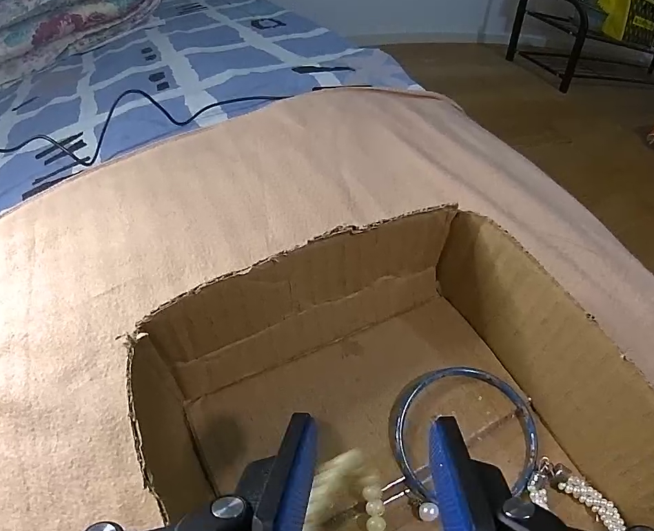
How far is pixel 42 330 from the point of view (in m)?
0.224

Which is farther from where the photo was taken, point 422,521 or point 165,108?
point 165,108

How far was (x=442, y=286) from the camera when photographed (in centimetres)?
23.0

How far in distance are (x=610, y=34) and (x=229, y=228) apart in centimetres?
197.7

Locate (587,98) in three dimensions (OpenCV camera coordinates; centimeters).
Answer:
(99.0, -69.6, 135.7)

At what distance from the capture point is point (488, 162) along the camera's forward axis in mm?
347

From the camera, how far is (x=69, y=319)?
230mm

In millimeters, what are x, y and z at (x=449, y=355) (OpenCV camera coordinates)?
(62, 45, 206)

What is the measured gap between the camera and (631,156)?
1.070 m

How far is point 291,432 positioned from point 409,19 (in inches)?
71.51

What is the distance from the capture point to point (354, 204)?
298mm

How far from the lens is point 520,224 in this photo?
0.289 m

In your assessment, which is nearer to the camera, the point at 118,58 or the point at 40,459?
the point at 40,459

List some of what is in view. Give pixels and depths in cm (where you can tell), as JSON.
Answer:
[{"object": "blue-rimmed bangle", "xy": [466, 430]}, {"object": "cardboard box", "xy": [507, 271], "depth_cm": 18.7}]

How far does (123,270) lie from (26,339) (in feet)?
0.266

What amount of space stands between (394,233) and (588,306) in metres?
0.149

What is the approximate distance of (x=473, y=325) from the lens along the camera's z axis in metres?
0.216

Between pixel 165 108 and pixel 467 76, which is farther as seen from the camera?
pixel 467 76
